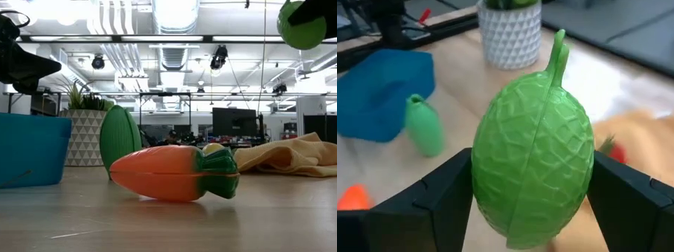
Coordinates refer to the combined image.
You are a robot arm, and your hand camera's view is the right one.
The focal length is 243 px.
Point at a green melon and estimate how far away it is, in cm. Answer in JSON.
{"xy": [533, 167], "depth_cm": 7.9}
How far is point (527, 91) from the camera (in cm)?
8.7
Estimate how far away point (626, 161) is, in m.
0.323
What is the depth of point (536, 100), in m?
0.083
